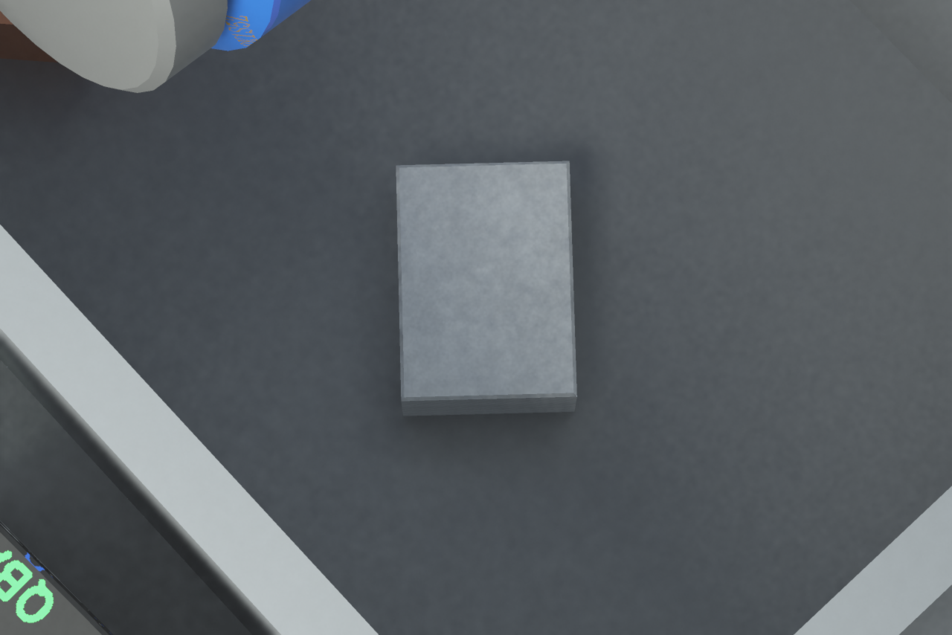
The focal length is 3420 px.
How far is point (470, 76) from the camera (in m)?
0.74
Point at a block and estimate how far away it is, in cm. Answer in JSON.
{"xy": [486, 288], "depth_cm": 71.4}
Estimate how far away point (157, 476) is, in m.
0.56
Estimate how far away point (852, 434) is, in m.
0.73
